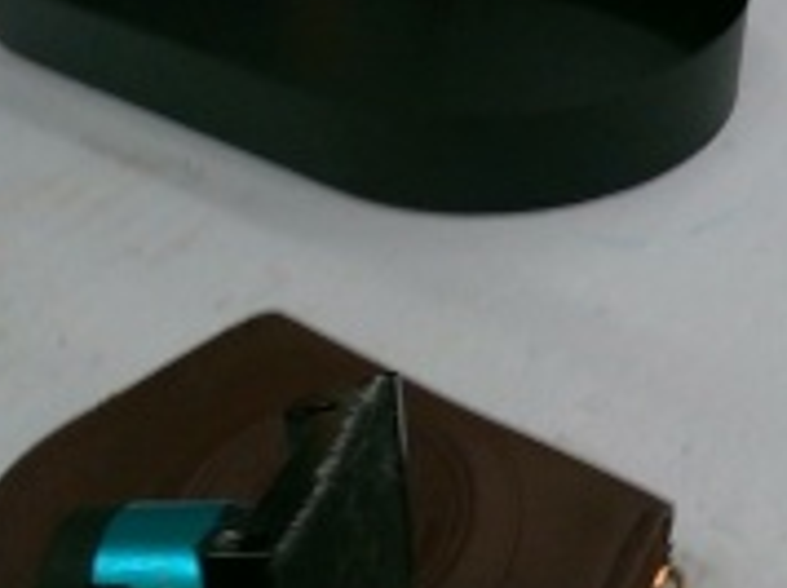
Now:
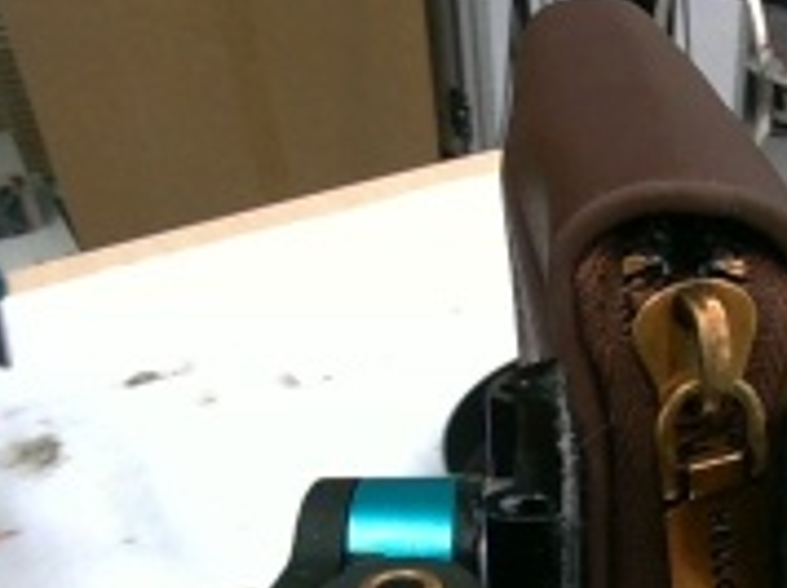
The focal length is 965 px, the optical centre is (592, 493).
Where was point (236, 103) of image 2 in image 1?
out of view
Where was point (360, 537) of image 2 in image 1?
moved
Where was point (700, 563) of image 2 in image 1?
moved
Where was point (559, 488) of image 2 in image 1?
on the gripper
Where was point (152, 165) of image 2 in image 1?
out of view
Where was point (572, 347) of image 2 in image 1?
moved
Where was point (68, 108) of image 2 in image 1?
out of view
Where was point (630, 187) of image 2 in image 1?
moved
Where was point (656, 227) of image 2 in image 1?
moved
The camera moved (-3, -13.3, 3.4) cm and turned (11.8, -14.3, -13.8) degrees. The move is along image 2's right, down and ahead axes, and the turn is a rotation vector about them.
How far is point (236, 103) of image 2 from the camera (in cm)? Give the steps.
Match in image 1: out of view, so can't triangulate
Depth ≈ 177.3 cm
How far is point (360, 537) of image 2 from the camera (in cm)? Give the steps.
Match in image 1: it moved, so can't triangulate
Depth ≈ 8.6 cm
